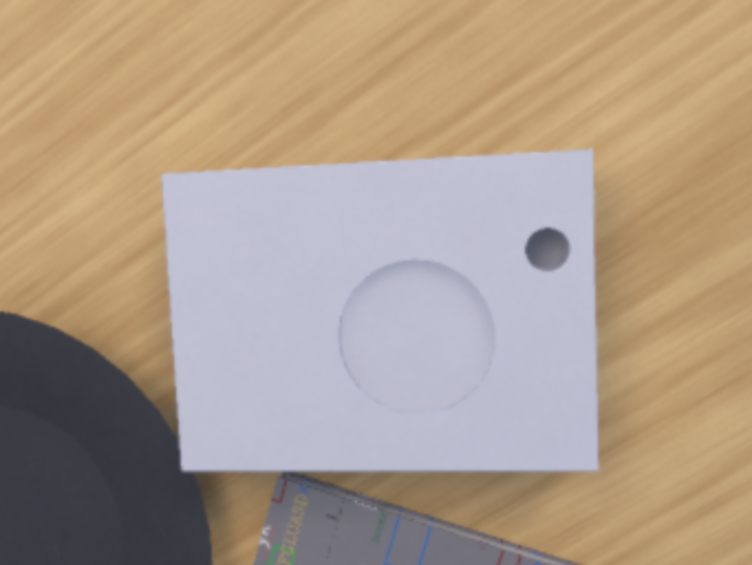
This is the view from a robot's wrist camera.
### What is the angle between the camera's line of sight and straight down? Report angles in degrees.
8 degrees.

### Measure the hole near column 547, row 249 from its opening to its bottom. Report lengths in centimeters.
2 cm.

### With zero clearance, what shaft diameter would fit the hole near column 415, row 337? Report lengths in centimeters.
5 cm.

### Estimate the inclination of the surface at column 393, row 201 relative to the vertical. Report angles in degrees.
90 degrees.

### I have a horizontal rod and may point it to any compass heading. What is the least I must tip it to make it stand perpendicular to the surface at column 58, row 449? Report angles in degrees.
90 degrees.

